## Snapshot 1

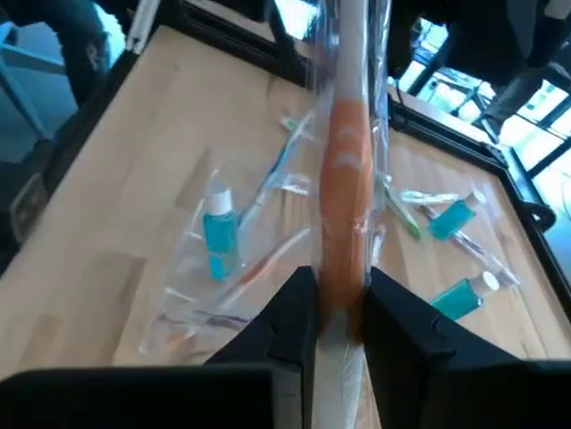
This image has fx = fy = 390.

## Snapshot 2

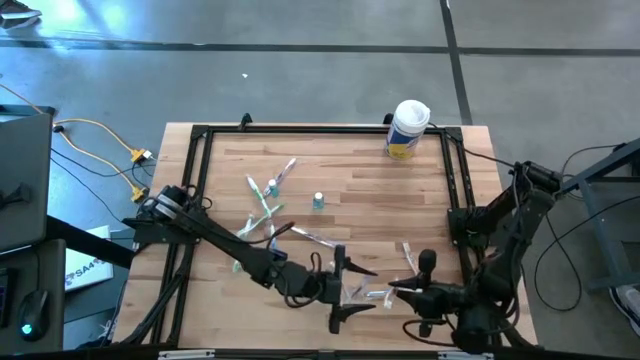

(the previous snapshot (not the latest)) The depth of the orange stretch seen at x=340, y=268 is 88 mm.
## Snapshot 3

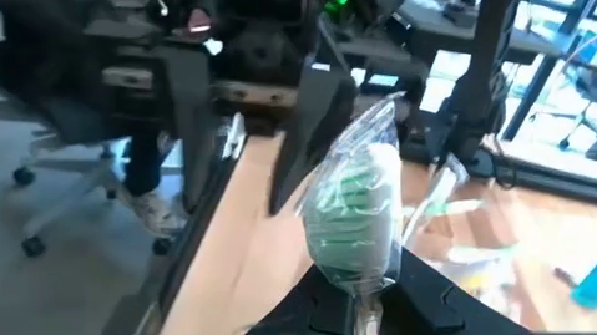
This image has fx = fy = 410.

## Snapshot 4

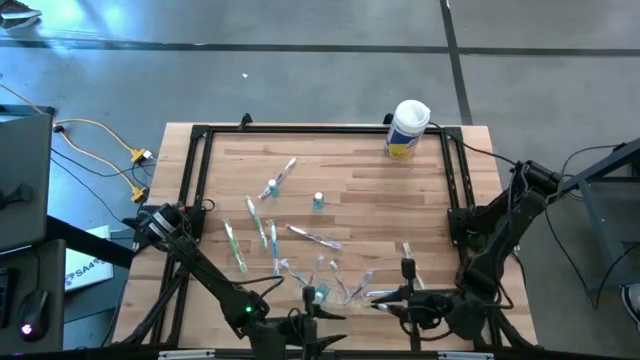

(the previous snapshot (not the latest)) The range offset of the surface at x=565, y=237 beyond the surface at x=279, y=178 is 401 mm.
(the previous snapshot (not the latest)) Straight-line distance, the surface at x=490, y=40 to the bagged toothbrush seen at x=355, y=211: 547 mm.
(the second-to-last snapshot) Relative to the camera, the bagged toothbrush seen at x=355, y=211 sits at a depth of 81 mm.
